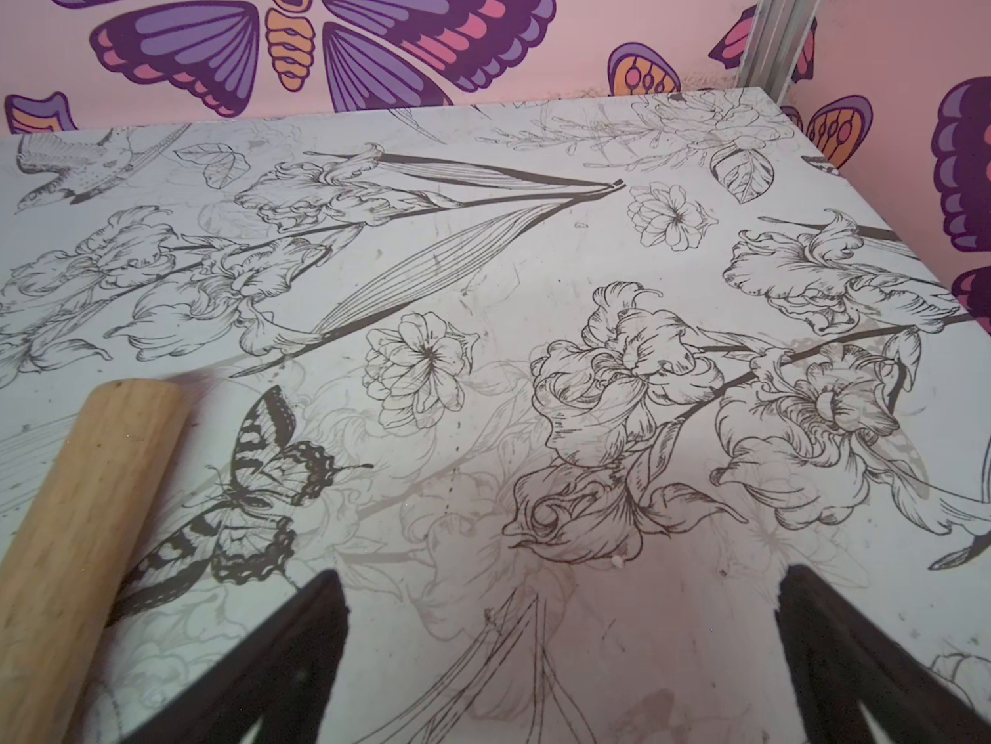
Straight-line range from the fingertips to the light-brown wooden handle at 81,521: 17.3 cm.
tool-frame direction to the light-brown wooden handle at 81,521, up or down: Down.
